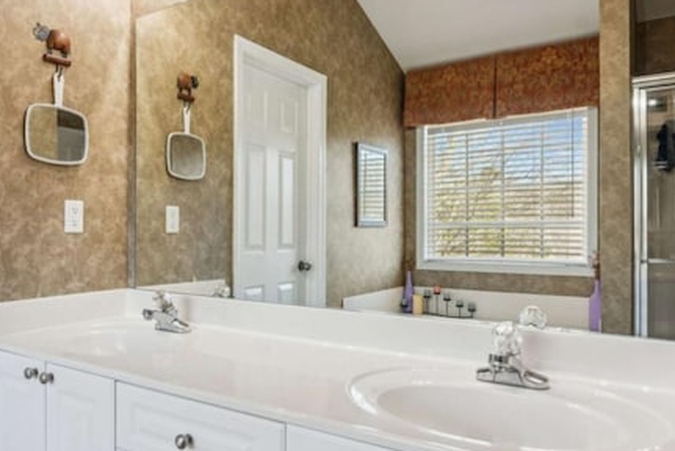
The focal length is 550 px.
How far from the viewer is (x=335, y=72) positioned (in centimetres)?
161

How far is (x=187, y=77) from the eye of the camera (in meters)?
1.90

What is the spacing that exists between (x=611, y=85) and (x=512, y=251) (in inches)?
16.7

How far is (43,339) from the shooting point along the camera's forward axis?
1.60 meters

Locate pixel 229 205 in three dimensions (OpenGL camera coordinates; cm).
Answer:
(-36, 7, -181)

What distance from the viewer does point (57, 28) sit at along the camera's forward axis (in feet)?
5.79

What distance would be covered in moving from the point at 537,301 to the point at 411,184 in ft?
1.38

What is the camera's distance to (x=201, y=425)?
3.72 feet

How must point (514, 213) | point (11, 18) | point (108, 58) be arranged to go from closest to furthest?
point (514, 213) → point (11, 18) → point (108, 58)

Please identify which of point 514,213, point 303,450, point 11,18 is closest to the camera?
point 303,450

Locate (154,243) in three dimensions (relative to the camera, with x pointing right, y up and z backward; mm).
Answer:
(-671, -66, -1981)

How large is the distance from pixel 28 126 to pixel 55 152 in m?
0.12

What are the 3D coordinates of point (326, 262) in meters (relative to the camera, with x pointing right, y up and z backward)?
(-0.03, -0.11, -1.62)

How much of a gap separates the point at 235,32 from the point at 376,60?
538 millimetres

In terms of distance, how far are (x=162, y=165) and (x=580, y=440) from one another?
1549 mm

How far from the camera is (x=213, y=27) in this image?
1836 mm

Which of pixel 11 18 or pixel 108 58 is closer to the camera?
pixel 11 18

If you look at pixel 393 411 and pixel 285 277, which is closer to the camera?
pixel 393 411

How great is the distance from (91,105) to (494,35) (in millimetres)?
1351

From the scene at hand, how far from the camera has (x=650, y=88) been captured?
1.21 m

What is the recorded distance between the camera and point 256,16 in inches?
68.9

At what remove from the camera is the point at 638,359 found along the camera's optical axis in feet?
3.94

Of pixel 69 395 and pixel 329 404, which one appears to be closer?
pixel 329 404
